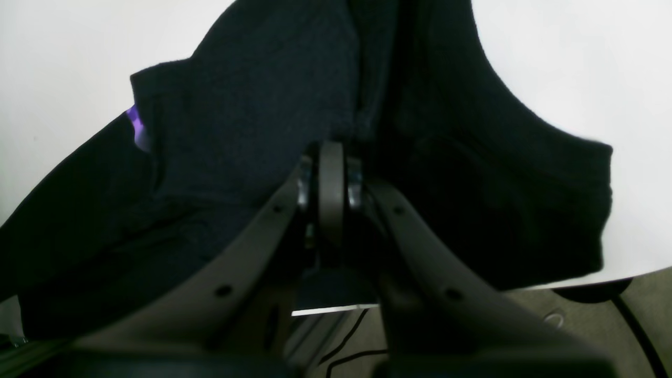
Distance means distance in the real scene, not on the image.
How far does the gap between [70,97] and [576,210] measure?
0.414 metres

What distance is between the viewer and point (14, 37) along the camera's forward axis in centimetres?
29.8

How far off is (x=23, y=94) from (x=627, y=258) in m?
0.537

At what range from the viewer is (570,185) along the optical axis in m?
0.127

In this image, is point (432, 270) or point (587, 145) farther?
point (587, 145)

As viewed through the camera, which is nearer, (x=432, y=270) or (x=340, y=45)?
(x=432, y=270)

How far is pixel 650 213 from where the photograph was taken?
133 millimetres

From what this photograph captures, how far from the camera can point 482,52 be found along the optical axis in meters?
0.136

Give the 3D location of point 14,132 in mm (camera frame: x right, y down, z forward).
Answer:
(-379, -68, 332)

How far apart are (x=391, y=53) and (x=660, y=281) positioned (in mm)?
952

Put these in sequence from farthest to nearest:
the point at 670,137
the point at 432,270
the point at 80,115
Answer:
the point at 80,115 → the point at 670,137 → the point at 432,270

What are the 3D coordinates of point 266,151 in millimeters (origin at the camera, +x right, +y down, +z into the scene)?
(-40, -21, 164)

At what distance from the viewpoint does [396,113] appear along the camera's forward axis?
0.145 meters

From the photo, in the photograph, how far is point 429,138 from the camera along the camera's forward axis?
14.3cm

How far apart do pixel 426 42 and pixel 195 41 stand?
167 mm

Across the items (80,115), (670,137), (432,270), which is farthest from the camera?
(80,115)

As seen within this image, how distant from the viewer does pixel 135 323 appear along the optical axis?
0.163 feet

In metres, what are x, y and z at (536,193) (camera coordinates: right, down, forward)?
(0.092, 0.002, 0.132)

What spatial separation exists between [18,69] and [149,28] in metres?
0.218

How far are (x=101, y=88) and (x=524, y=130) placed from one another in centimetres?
33.4

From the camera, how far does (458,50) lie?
134mm

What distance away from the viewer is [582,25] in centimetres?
13.0

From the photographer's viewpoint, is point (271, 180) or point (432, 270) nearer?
point (432, 270)
